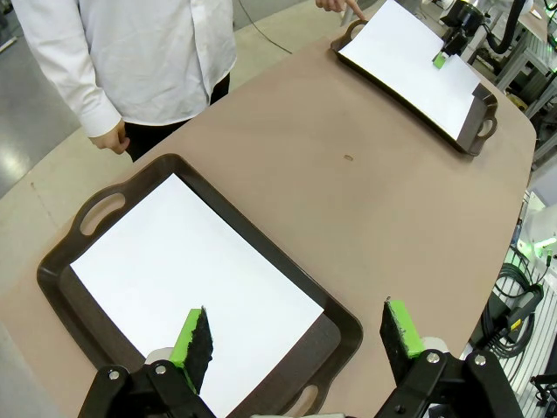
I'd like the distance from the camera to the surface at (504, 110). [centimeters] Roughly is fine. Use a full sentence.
Seen from the camera, the surface at (504, 110) lies at a depth of 69 cm.

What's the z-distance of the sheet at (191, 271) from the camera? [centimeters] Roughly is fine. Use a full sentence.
The sheet at (191, 271) has a depth from the camera of 41 cm.

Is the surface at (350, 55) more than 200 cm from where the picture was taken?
No.

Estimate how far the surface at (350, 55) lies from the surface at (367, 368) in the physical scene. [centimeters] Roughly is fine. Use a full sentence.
Measured in 3D, the distance from the surface at (367, 368) to the surface at (350, 55) is 61 cm.

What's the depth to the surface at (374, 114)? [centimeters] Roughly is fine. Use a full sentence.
From the lens, the surface at (374, 114) is about 58 cm away.

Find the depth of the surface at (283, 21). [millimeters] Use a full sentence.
From the viewpoint of this photo, the surface at (283, 21) is 1984 mm away.

